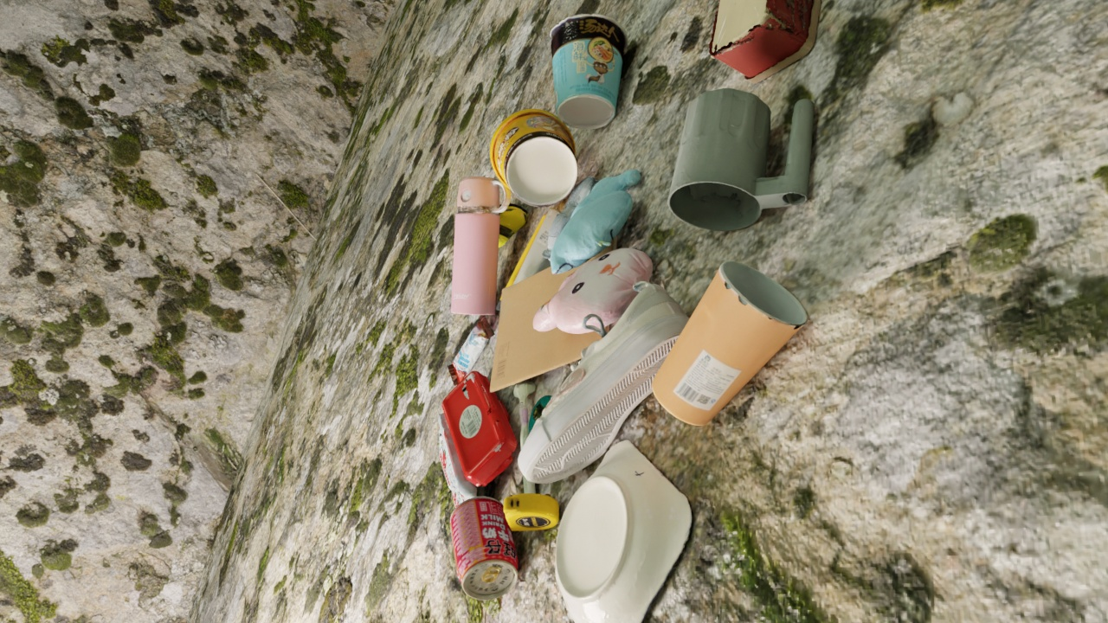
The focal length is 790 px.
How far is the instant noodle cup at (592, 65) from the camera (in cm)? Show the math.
Opposite edges: (587, 14), (587, 129)
Actual size ≈ 15.3 cm
Apparent size = 129 - 14 = 115 px
Depth = focal length × actual size / apparent size = 790 × 15.3 / 115 = 105.1 cm
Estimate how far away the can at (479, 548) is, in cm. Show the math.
Opposite edges: (477, 497), (491, 599)
Actual size ≈ 11.3 cm
Apparent size = √((491 - 477)² + (599 - 497)²) = 103 px
Depth = focal length × actual size / apparent size = 790 × 11.3 / 103 = 86.7 cm
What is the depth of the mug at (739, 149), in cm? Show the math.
Opposite edges: (675, 161), (811, 161)
Actual size ≈ 12.2 cm
Apparent size = 811 - 675 = 136 px
Depth = focal length × actual size / apparent size = 790 × 12.2 / 136 = 70.9 cm
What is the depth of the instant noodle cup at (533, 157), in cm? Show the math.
Opposite edges: (533, 109), (533, 206)
Actual size ≈ 13.0 cm
Apparent size = 206 - 109 = 97 px
Depth = focal length × actual size / apparent size = 790 × 13.0 / 97 = 105.9 cm
